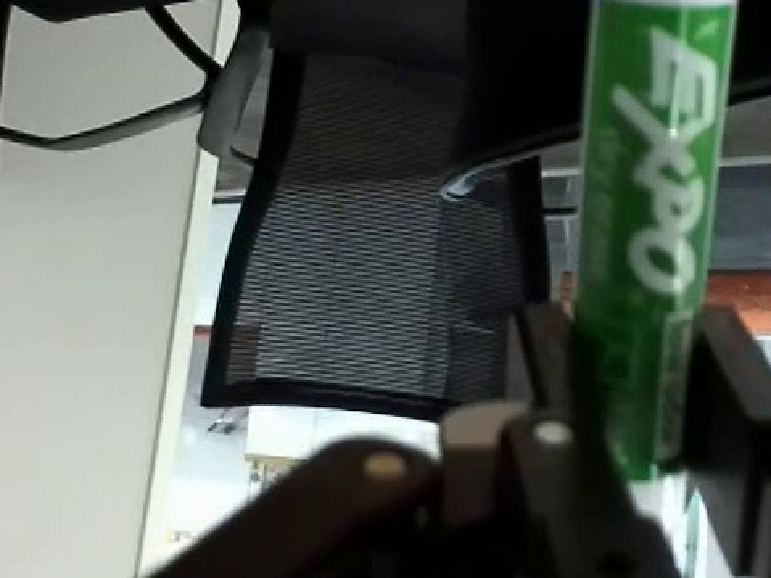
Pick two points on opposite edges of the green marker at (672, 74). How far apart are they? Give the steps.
True size ≈ 1.7 cm
Edges: (585, 64), (727, 81)
Size in pixels = sqrt((727 - 585)^2 + (81 - 64)^2) = 143 px
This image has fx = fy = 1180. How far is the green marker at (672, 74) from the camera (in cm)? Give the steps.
Distance = focal length * true size / size in pixels = 1180 * 1.7 / 143 = 14.0 cm
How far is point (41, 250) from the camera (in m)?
2.147
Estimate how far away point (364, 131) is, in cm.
171.5
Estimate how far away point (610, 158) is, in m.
0.145
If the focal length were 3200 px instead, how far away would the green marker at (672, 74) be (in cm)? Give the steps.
Distance = focal length * true size / size in pixels = 3200 * 1.7 / 143 = 38.0 cm
